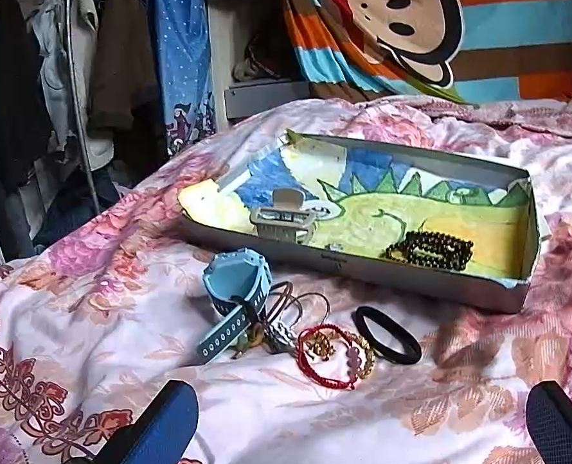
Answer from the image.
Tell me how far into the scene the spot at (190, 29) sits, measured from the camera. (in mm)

Estimated at 1199 mm.

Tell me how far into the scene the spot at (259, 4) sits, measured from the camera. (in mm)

Estimated at 1489 mm.

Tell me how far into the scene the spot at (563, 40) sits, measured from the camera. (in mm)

Estimated at 1218 mm.

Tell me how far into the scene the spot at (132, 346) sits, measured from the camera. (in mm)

Estimated at 273 mm.

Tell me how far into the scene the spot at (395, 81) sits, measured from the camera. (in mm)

Estimated at 1438 mm.

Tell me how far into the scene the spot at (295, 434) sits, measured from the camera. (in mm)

Estimated at 188 mm.

